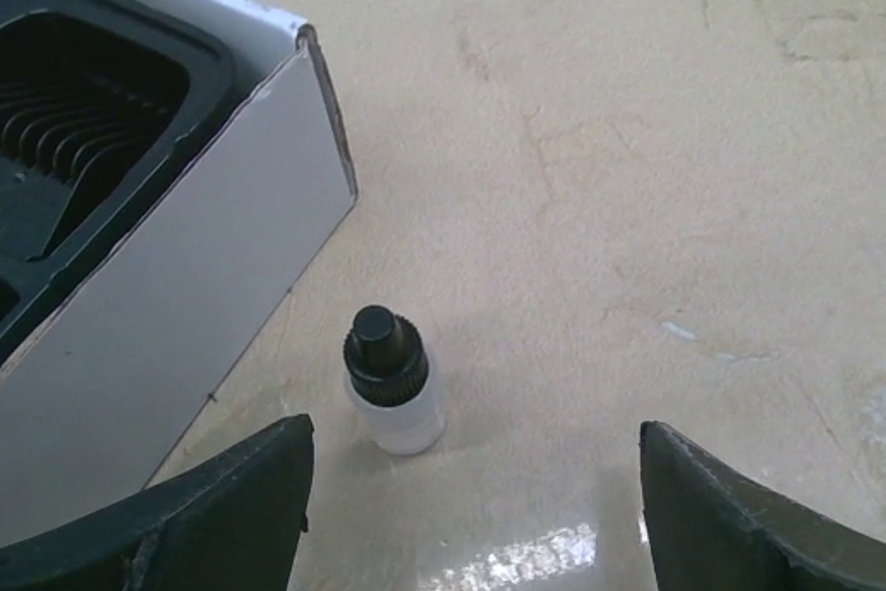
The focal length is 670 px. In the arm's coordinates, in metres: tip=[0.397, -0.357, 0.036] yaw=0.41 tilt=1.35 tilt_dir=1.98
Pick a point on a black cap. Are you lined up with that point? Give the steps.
Black cap: at (383, 347)
Where the gripper would land if lowered vertically: (476, 468)
Offset right in the image ≈ -0.016 m
Offset up in the image ≈ 0.007 m
Image right, in the arm's axes = (cos(yaw), sin(yaw)) = (cos(0.41), sin(0.41)) = (0.917, 0.399)
Image up, in the arm's axes = (-sin(yaw), cos(yaw)) = (-0.399, 0.917)
Move = offset right × image right + offset up × image up = -0.016 × (0.917, 0.399) + 0.007 × (-0.399, 0.917) = (-0.017, 0.000) m
Goal = tip + move = (0.397, -0.357) + (-0.017, 0.000) = (0.380, -0.357) m
Distance to move = √((-0.017)² + 0.000²) = 0.017 m
Lined up (within 0.02 m)? 0.017 < 0.02, so yes
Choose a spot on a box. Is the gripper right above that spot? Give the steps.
Box: at (84, 411)
Where the gripper would land if lowered vertically: (476, 468)
Offset right in the image ≈ -0.077 m
Offset up in the image ≈ -0.001 m
Image right, in the arm's axes = (cos(yaw), sin(yaw)) = (cos(0.41), sin(0.41)) = (0.917, 0.399)
Image up, in the arm's axes = (-sin(yaw), cos(yaw)) = (-0.399, 0.917)
Move = offset right × image right + offset up × image up = -0.077 × (0.917, 0.399) + (-0.001) × (-0.399, 0.917) = (-0.070, -0.032) m
Goal = tip + move = (0.397, -0.357) + (-0.070, -0.032) = (0.327, -0.389) m
Distance to move = √((-0.070)² + (-0.032)²) = 0.077 m
Lined up (within 0.02 m)? 0.077 ≥ 0.02, so no
